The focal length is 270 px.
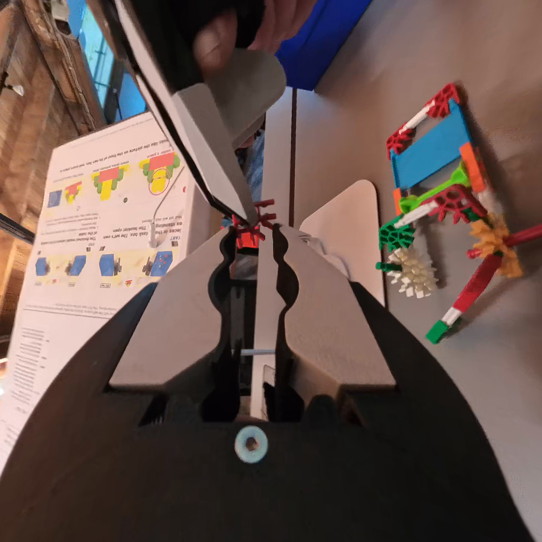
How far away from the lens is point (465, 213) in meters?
0.16

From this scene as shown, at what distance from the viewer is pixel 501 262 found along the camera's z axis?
0.15m

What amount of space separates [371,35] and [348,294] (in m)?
0.36

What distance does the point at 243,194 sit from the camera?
0.13m

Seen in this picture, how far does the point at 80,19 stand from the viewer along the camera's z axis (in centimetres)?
347.6

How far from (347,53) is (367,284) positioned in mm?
307

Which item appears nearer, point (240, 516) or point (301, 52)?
point (240, 516)

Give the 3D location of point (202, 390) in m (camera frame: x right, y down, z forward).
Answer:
(-0.018, 0.031, 0.072)

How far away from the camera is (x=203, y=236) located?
230 millimetres

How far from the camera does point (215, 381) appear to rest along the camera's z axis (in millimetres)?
74

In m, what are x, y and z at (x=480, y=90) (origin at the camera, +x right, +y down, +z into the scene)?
(0.142, -0.125, 0.188)

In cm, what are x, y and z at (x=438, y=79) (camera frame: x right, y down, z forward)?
(13.4, -15.5, 21.8)

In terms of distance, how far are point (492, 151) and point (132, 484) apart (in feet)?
0.78

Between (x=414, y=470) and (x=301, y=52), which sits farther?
(x=301, y=52)

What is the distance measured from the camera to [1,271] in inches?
133.06

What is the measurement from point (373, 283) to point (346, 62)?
0.970ft

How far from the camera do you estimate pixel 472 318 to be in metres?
0.18

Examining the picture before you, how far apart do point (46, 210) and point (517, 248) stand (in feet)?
1.64

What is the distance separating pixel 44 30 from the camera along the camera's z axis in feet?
11.91

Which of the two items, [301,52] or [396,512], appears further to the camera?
[301,52]

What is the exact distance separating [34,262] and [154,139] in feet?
0.79
